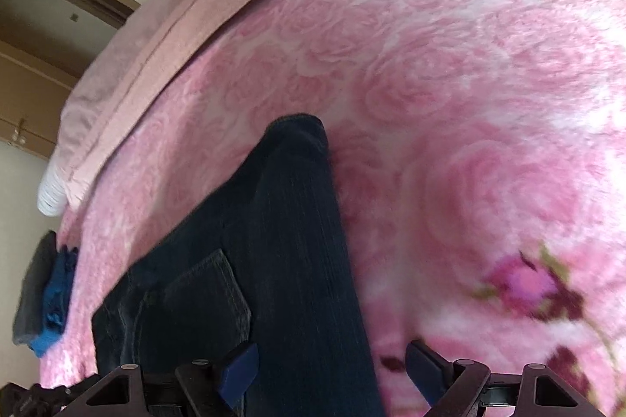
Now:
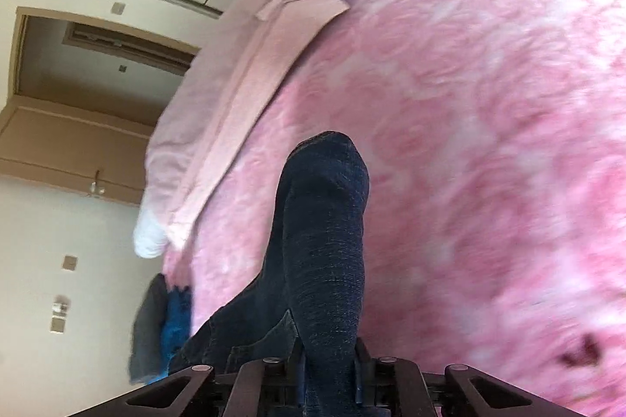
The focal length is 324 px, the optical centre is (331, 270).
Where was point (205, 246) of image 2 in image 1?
[97, 208]
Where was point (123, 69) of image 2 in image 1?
[74, 18]
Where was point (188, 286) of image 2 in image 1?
[76, 247]
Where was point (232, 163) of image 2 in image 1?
[135, 126]
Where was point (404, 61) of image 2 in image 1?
[307, 40]
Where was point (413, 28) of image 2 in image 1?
[328, 11]
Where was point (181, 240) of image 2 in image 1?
[76, 199]
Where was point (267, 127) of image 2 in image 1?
[173, 93]
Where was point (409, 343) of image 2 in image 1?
hidden
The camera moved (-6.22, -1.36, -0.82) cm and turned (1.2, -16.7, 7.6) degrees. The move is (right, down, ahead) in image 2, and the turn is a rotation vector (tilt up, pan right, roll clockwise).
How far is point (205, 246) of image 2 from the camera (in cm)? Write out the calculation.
In image 1: (97, 208)
Lens distortion: too large to triangulate
Depth by eye: about 77.3 cm
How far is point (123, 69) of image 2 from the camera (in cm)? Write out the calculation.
In image 1: (74, 18)
Lens distortion: too large to triangulate
Depth by eye: about 229.1 cm
